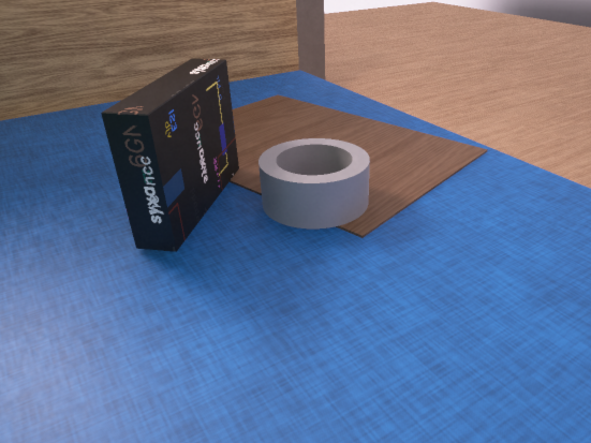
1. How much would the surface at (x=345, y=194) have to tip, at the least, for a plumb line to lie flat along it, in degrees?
0
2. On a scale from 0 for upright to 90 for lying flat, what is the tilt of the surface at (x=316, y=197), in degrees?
0
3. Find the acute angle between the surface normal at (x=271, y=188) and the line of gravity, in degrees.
90
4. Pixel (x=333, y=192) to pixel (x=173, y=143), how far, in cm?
14.4
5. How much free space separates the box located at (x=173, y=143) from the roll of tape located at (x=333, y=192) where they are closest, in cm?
4.9
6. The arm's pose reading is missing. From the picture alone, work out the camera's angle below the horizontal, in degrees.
30
